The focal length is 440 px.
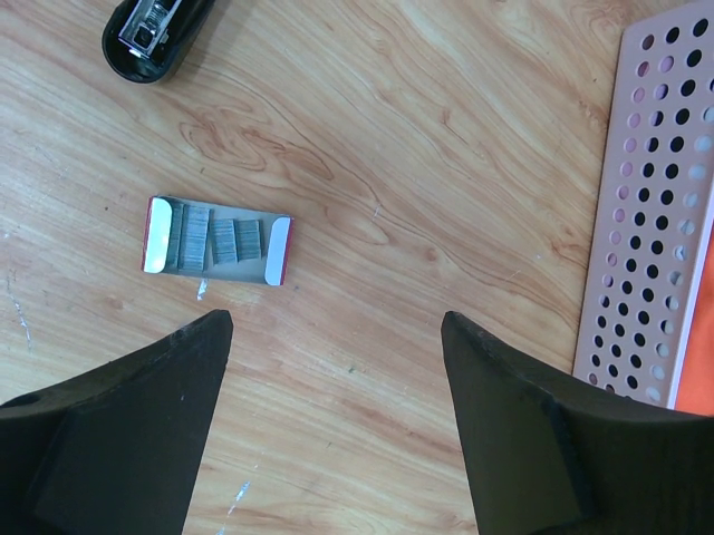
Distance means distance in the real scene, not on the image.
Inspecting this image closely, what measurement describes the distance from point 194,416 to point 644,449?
0.339ft

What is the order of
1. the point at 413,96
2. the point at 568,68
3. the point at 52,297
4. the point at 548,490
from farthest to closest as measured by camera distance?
the point at 568,68
the point at 413,96
the point at 52,297
the point at 548,490

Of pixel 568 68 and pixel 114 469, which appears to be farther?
pixel 568 68

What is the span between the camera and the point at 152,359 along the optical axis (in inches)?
3.88

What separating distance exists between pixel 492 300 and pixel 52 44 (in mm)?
282

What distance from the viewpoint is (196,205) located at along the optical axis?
0.22m

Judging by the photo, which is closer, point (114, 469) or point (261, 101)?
point (114, 469)

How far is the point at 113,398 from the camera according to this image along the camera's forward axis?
0.08 m

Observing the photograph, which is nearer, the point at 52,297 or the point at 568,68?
the point at 52,297

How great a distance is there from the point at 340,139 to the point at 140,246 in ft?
0.40

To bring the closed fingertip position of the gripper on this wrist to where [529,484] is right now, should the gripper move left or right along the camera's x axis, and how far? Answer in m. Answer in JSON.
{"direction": "right", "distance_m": 0.038}

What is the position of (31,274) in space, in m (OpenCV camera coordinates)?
(-0.159, 0.005, 0.211)

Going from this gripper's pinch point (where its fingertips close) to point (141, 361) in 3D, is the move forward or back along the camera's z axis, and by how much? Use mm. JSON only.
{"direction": "back", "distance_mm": 52}

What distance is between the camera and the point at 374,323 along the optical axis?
27.5 centimetres

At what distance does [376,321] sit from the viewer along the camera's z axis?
27.5 centimetres

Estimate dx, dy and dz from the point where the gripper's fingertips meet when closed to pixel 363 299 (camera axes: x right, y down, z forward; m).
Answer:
(0.012, 0.002, 0.120)

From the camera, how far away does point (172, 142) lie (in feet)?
0.71

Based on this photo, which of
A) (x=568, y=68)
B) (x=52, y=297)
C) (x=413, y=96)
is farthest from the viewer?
(x=568, y=68)

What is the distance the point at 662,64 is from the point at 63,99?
0.32 m

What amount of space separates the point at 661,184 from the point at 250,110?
23.8 cm

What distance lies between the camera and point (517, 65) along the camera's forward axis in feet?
0.86

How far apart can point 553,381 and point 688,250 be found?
0.694ft

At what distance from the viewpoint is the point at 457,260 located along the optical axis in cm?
28.2

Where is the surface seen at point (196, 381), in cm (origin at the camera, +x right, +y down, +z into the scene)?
(-4.3, 3.2, 11.8)

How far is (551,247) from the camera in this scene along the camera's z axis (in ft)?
0.99

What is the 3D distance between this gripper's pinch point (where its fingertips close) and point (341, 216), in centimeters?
11.3

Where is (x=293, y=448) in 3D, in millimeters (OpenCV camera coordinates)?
(-39, 119, 279)
